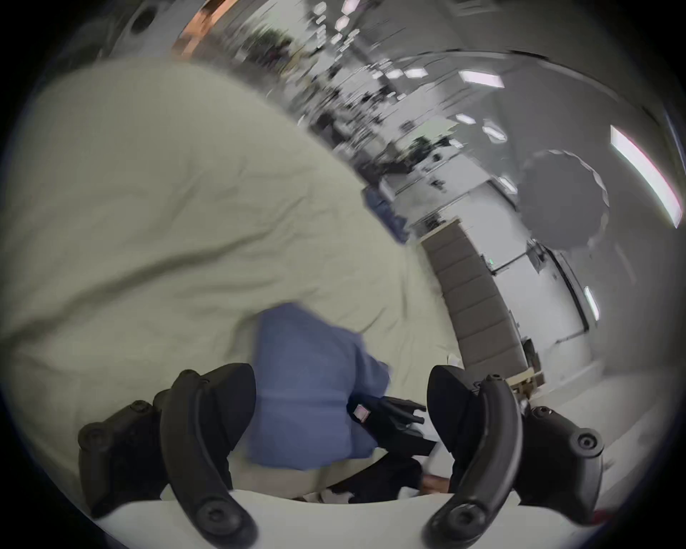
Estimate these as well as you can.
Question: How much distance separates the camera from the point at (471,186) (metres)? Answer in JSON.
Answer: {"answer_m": 2.407}

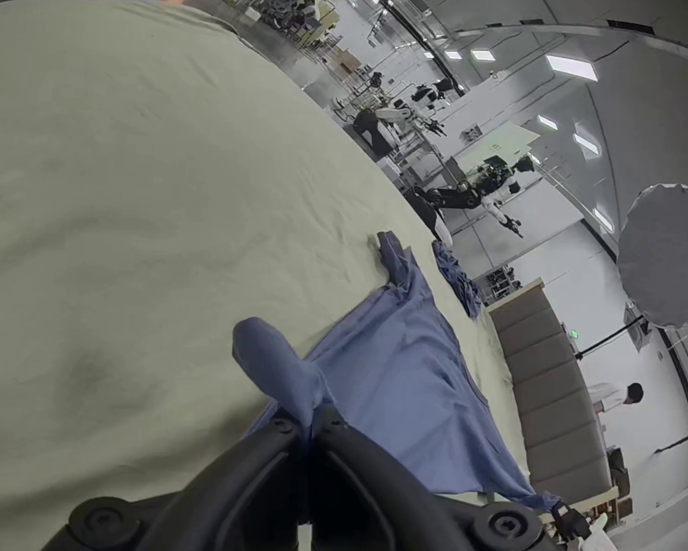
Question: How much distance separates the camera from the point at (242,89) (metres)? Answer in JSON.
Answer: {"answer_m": 0.456}

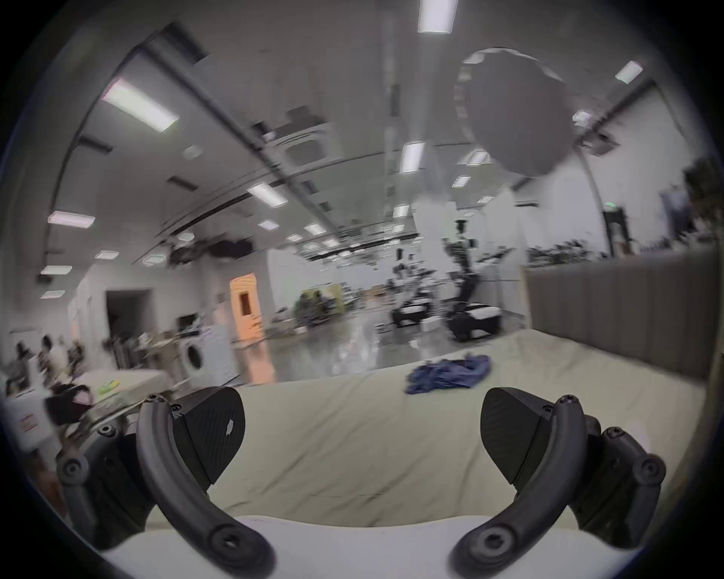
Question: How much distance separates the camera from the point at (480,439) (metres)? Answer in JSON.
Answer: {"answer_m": 0.378}

